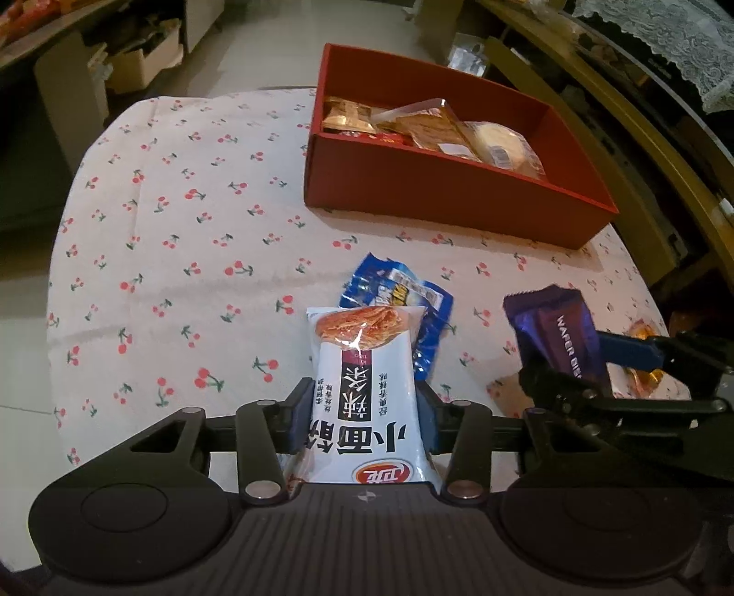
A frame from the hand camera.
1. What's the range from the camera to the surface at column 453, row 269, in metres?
In camera coordinates, the surface at column 453, row 269 has a depth of 0.257 m.
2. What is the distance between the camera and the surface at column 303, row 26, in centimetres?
The z-distance from the camera to the surface at column 303, row 26 is 113.9 cm.
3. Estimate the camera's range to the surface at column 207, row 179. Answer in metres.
The surface at column 207, row 179 appears at a camera distance of 0.245 m.
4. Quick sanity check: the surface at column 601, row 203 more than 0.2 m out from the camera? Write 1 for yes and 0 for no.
1
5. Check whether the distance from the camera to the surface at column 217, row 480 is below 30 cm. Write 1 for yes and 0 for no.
1
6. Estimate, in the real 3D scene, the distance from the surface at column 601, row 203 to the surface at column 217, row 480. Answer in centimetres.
In the real scene, the surface at column 601, row 203 and the surface at column 217, row 480 are separated by 36.2 cm, point to point.
